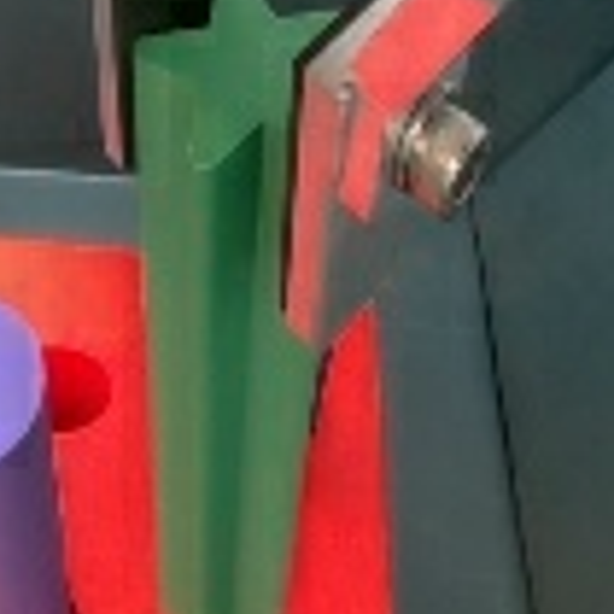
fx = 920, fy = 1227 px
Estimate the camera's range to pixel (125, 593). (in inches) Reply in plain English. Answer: The z-distance from the camera to pixel (125, 593) is 10.5 in.
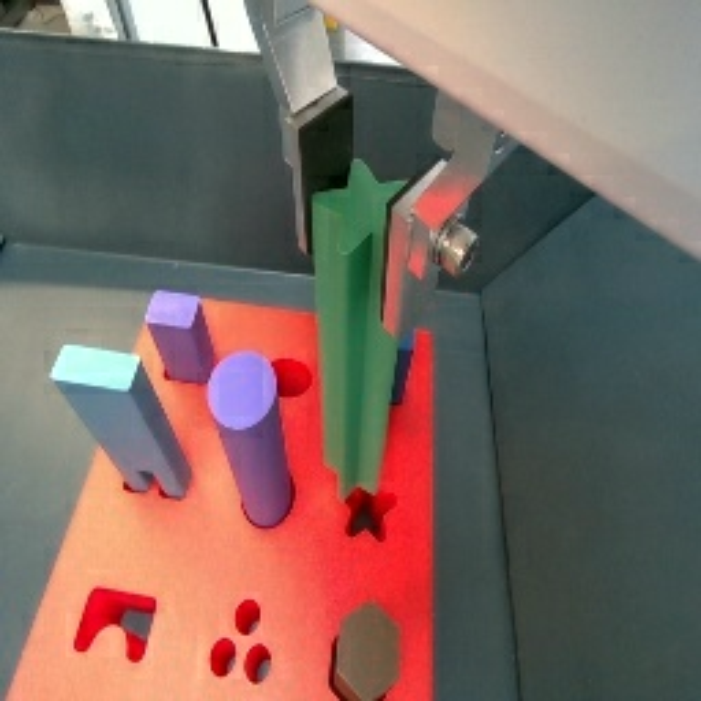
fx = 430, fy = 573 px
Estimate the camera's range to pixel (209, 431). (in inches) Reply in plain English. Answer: The z-distance from the camera to pixel (209, 431) is 11.9 in.
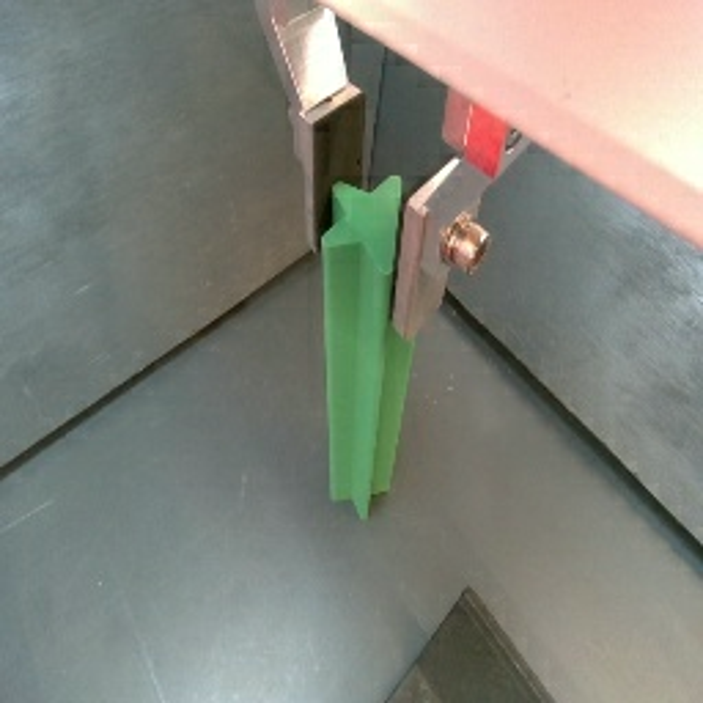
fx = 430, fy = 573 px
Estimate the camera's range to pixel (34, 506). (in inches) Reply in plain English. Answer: The z-distance from the camera to pixel (34, 506) is 9.8 in.
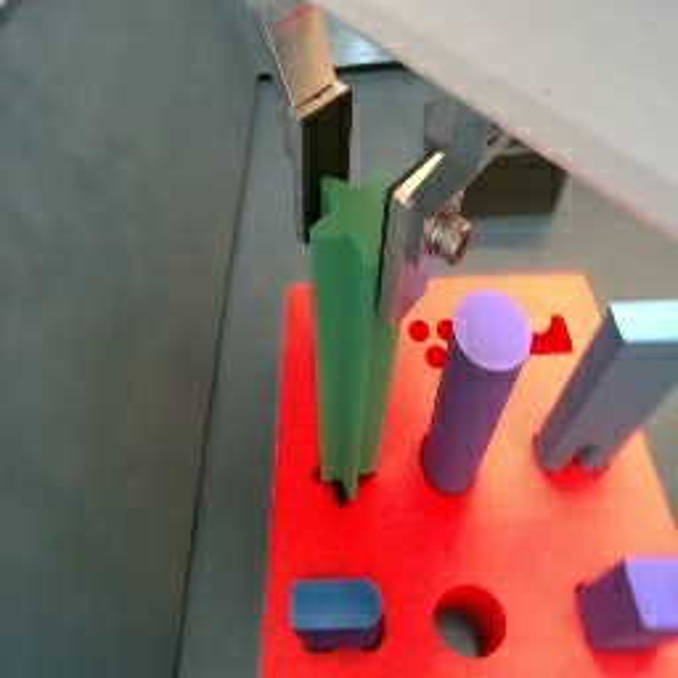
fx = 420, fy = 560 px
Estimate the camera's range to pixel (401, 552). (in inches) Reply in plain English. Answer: The z-distance from the camera to pixel (401, 552) is 9.2 in.
